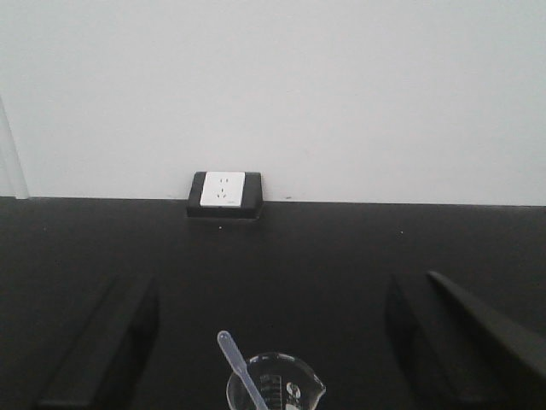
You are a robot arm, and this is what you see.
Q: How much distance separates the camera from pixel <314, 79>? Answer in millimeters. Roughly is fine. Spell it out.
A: Eight hundred seven millimetres
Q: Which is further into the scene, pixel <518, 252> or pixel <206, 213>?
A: Pixel <206, 213>
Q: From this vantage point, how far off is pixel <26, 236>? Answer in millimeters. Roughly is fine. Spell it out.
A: Eight hundred twenty-six millimetres
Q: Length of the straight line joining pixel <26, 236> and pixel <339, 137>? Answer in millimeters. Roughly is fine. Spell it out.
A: Six hundred forty-two millimetres
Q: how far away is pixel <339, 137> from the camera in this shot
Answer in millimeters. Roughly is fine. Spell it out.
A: Eight hundred forty-five millimetres
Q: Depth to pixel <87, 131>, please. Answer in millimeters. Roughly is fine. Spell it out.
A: Nine hundred twenty-one millimetres
